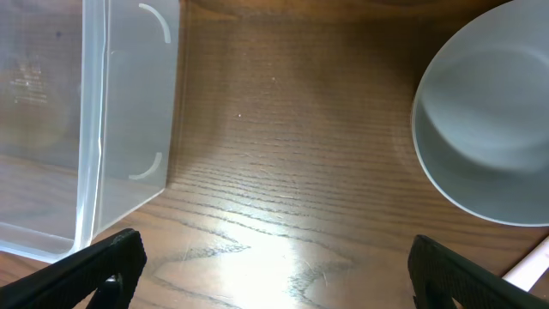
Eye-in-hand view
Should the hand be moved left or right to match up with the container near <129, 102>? left
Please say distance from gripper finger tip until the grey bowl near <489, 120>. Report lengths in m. approx. 0.182 m
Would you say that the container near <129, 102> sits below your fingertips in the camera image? no
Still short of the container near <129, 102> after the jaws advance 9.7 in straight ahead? no
